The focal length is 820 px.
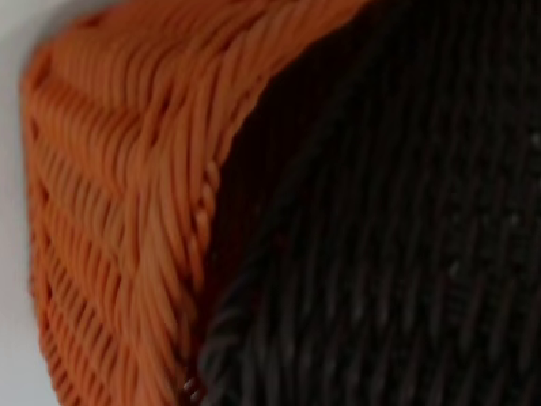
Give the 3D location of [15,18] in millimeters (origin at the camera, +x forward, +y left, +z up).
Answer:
(231, 72, 52)

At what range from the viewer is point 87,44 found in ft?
0.742

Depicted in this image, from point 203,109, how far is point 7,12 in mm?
80

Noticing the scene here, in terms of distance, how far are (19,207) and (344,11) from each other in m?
0.128

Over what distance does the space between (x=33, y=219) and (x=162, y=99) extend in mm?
97

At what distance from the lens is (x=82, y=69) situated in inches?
8.75

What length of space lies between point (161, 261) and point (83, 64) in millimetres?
68

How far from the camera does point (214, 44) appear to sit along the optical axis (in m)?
0.197

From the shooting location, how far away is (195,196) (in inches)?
7.24

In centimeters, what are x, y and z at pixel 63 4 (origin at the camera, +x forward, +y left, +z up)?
(24.2, 6.1, 5.9)

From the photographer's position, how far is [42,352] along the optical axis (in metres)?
0.301

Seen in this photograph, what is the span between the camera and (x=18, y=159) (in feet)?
0.846

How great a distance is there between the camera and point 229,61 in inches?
7.42

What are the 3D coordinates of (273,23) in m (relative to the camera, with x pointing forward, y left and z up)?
(0.196, -0.001, 0.043)

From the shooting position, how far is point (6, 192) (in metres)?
0.260

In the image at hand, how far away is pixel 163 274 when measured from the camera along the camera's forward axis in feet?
0.608

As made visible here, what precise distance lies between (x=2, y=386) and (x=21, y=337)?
21mm
